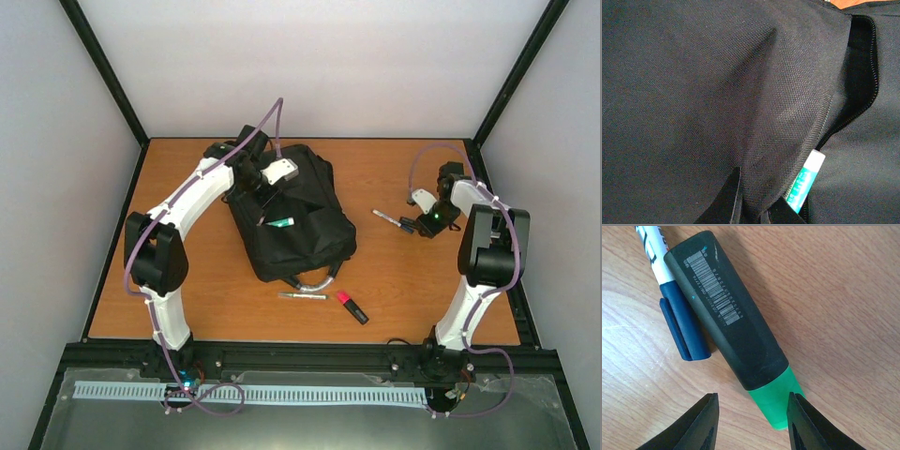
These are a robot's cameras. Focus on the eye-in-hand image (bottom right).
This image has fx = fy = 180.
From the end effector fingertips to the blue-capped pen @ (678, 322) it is 5.5cm.
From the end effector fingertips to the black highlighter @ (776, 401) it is 1.2cm.
